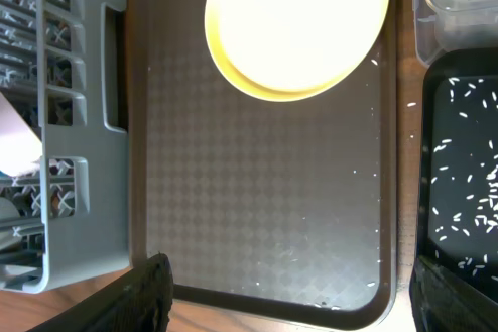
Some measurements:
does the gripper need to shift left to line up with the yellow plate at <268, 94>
Yes
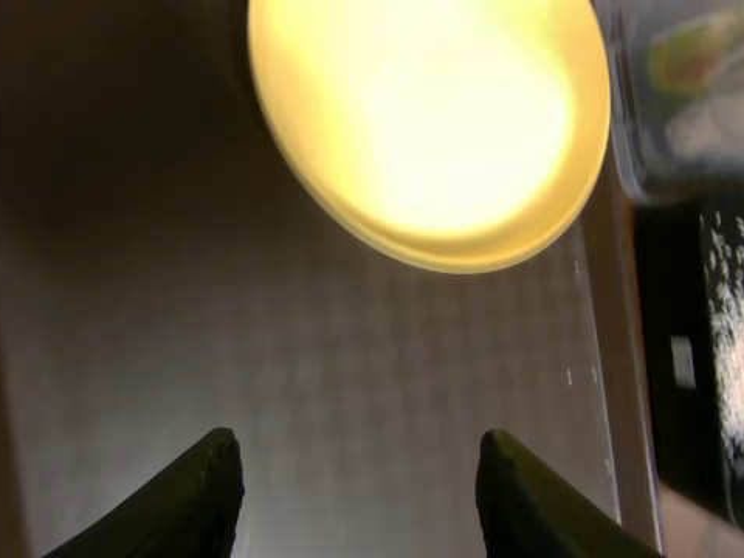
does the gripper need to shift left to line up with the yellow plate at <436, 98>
No
